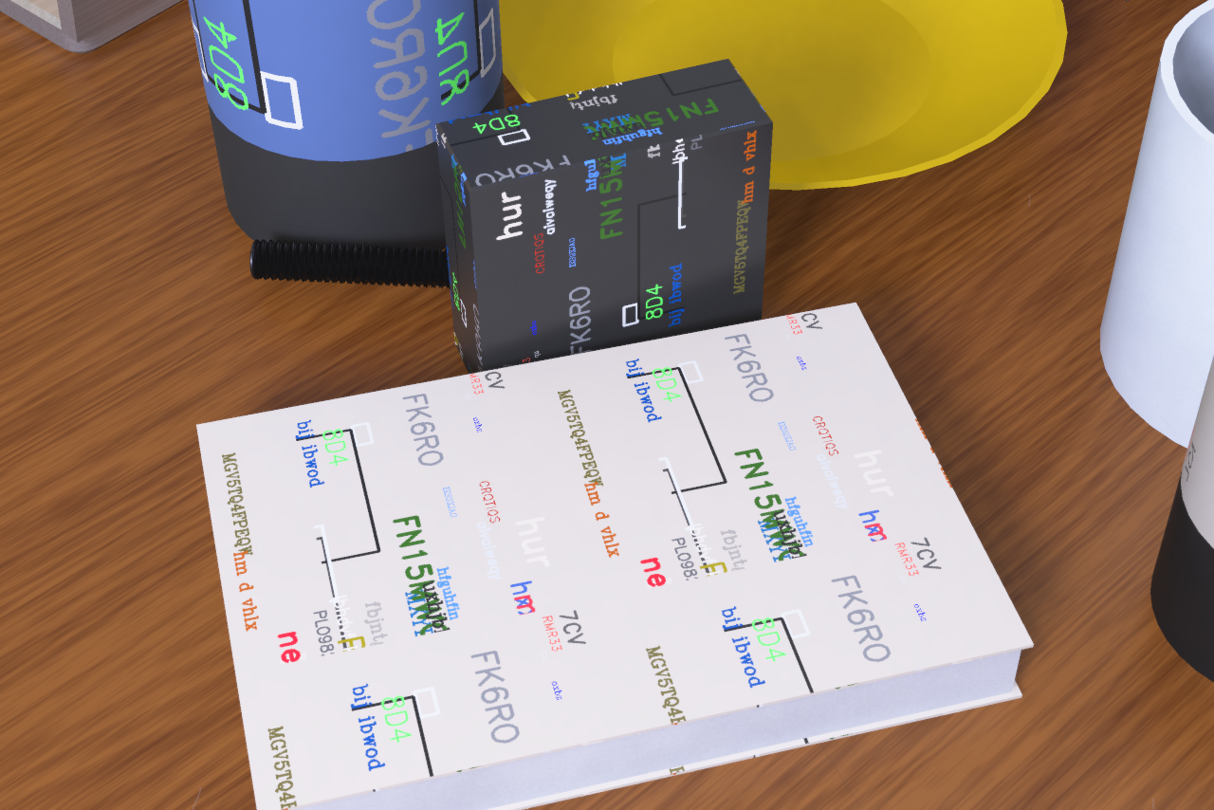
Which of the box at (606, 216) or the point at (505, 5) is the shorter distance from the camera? box at (606, 216)
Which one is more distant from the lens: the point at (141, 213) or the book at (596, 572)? point at (141, 213)
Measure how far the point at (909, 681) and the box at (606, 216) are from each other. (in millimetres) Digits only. 141
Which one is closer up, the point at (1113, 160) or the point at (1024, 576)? point at (1024, 576)
